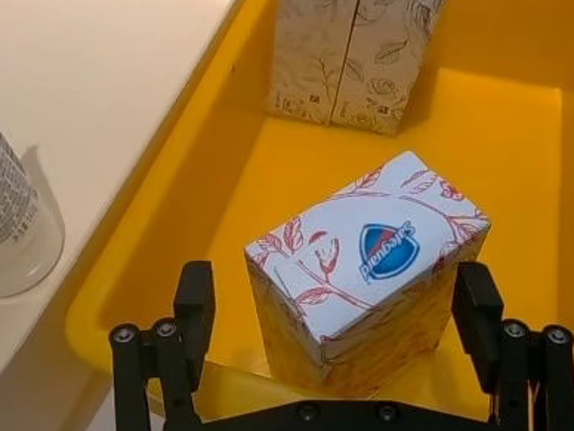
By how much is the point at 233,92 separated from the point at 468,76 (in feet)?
0.500

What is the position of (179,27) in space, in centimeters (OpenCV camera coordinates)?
(-7.0, -12.3, 37.2)

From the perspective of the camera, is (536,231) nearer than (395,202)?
No

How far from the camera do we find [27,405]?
197 millimetres

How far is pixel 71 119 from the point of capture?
33.3 cm

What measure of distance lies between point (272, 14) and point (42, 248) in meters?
0.156

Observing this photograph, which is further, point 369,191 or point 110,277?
point 110,277

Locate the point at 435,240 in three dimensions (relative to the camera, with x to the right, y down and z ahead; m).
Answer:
(0.041, 0.007, 0.161)

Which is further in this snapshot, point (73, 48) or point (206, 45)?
point (73, 48)

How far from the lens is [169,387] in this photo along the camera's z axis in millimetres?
138

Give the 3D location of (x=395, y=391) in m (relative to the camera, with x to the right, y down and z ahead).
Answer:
(0.044, 0.071, 0.240)

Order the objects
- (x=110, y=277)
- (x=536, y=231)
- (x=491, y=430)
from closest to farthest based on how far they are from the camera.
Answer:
(x=491, y=430) → (x=110, y=277) → (x=536, y=231)

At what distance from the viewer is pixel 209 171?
0.253m

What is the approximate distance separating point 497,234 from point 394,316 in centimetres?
13.2

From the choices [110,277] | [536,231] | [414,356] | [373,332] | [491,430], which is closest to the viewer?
[491,430]

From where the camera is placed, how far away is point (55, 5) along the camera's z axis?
39.0 centimetres

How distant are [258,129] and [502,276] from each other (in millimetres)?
141

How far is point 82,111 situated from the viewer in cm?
33.5

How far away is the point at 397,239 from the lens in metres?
0.160

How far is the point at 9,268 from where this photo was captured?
0.254m

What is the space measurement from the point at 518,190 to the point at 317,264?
173mm

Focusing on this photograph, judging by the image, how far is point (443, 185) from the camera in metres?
0.170

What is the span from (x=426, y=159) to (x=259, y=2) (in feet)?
0.385
